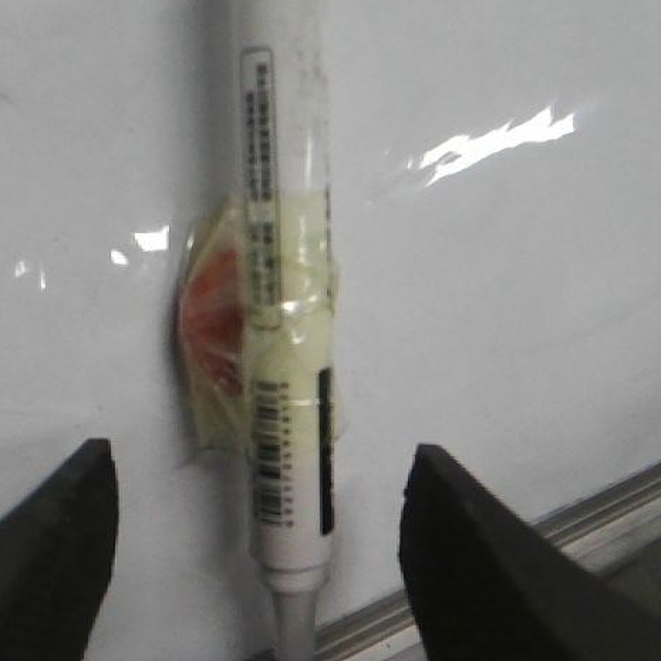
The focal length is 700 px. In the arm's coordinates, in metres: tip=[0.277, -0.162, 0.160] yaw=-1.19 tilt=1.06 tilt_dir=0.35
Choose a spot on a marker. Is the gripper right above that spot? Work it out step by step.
Marker: pixel (289, 309)
Where the gripper would land: (264, 490)
Error right in the picture ≈ 0.002 m
Error up in the picture ≈ 0.021 m
Picture right, in the arm's axes = (cos(yaw), sin(yaw)) = (cos(-1.19), sin(-1.19)) = (0.372, -0.928)
Picture up, in the arm's axes = (-sin(yaw), cos(yaw)) = (0.928, 0.372)
Move = error right × picture right + error up × picture up = 0.002 × (0.372, -0.928) + 0.021 × (0.928, 0.372) = (0.020, 0.006) m
Goal = tip + move = (0.277, -0.162) + (0.020, 0.006) = (0.297, -0.156) m
Distance to move = √(0.020² + 0.006²) = 0.021 m
Lined up (within 0.02 m)? 0.021 ≥ 0.02, so no
